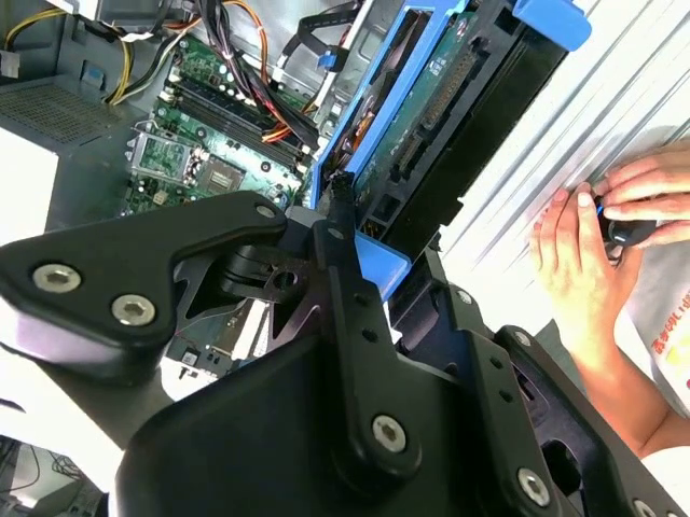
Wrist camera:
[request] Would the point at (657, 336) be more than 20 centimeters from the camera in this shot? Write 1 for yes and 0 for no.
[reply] 1
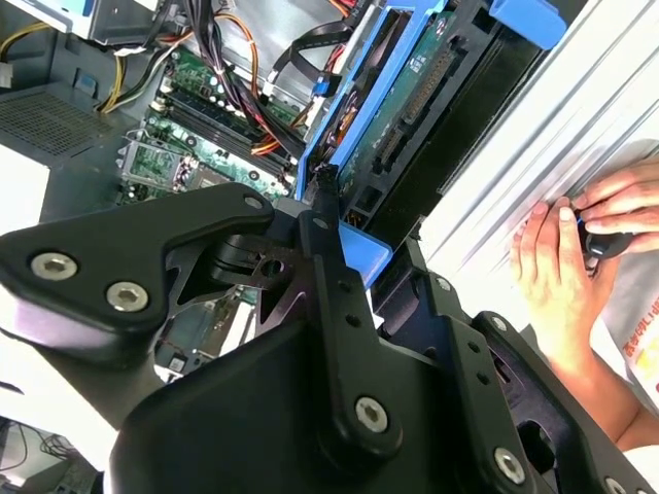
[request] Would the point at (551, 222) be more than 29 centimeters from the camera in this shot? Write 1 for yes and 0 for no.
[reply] 1
